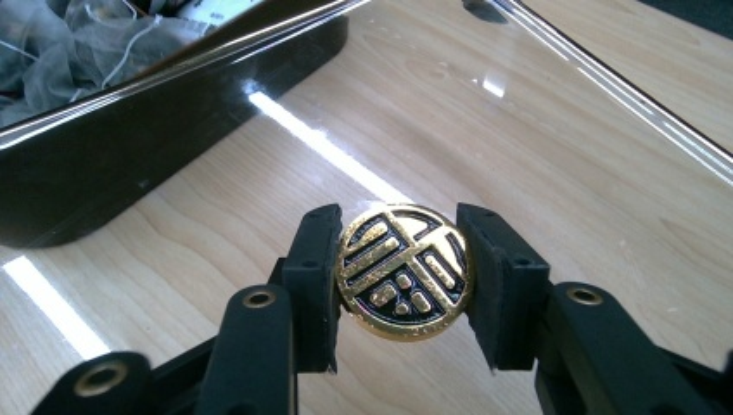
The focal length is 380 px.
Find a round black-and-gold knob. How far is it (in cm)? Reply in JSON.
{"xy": [403, 263], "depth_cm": 8.7}
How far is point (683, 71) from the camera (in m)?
0.265
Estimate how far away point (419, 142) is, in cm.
22.6
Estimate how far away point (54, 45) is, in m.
0.175
